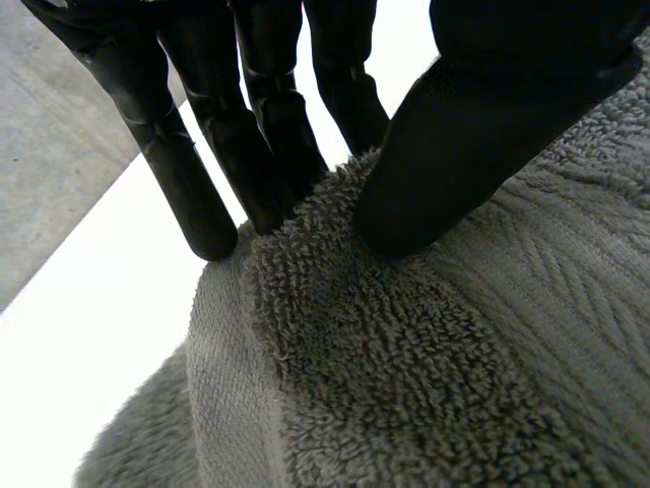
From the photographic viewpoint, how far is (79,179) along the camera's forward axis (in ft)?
1.542

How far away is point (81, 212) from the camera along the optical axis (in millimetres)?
473

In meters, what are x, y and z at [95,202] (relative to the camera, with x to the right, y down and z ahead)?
(-0.281, -0.054, 0.483)

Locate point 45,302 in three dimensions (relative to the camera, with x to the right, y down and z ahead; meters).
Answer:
(-0.256, 0.050, 0.360)

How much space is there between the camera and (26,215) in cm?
43.6

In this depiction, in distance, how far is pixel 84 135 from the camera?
471 mm

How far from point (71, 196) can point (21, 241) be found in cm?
7.1

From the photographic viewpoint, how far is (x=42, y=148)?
1.451ft

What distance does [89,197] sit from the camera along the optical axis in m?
0.479

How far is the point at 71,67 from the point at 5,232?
0.201m

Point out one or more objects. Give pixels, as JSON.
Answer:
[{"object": "towel", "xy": [427, 367]}]

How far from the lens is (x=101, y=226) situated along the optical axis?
0.415m

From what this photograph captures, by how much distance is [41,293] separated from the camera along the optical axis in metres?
0.380
